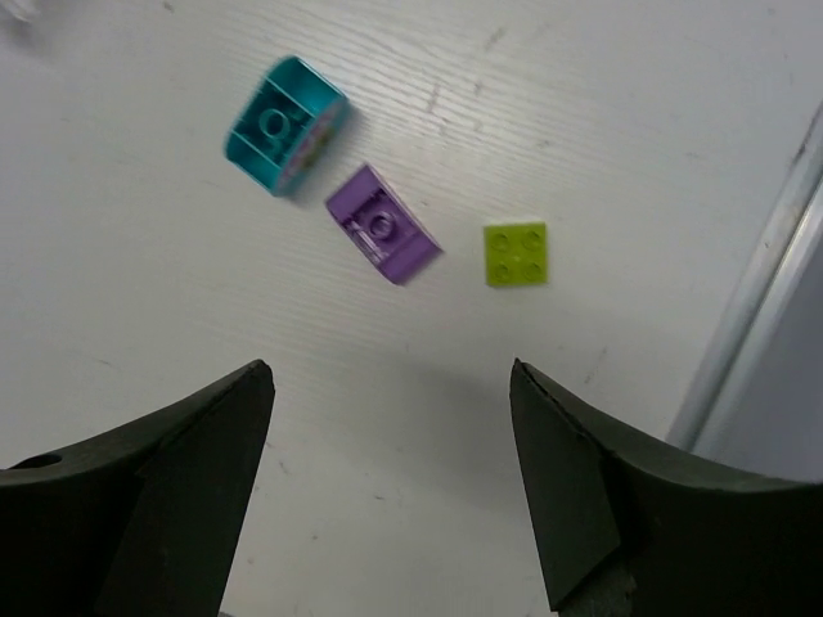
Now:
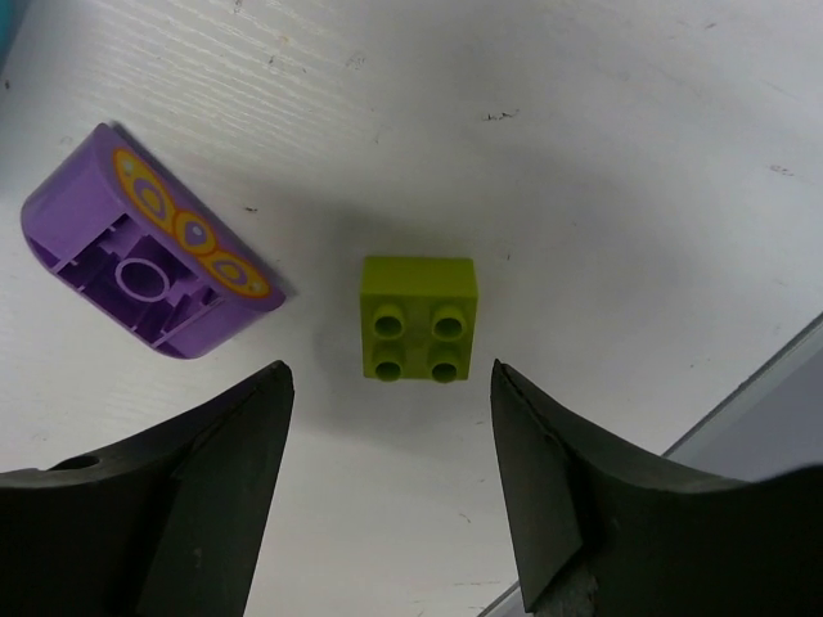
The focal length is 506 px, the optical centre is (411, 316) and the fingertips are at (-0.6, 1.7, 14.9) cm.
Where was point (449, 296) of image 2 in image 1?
[532, 225]
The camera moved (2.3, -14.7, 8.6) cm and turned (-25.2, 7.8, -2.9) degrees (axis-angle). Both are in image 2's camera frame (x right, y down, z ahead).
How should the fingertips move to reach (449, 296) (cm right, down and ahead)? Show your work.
In image 1: (532, 225)
Lens distortion: small
Without the rotation = (532, 225) rotated by (25.2, -7.8, 2.9) degrees = (488, -31)
Parallax in y = -31 - 296 = -327 px
Pixels from centre = -31 - 316 = -347 px
Depth = (focal length · move down - pixels from centre · move ahead) / parallax = (506 · (-14.7) - (-347) · 8.6) / (-327) = (-7438.2 - (-2984.2)) / (-327) = -4454 / (-327) = 13.6 cm
Right of the camera = (x - centre x) · depth / focal length = (449 - 411) · 13.6 / 506 = 1.0 cm
Down from the camera = (y - centre y) · depth / focal length = (296 - 316) · 13.6 / 506 = -0.5 cm
Offset = (right, down, depth) - fingertips = (1.0, -0.5, 13.6) - (-0.6, 1.7, 14.9) = (1.6, -2.2, -1.3) cm
Is that point where the fingertips would close? no
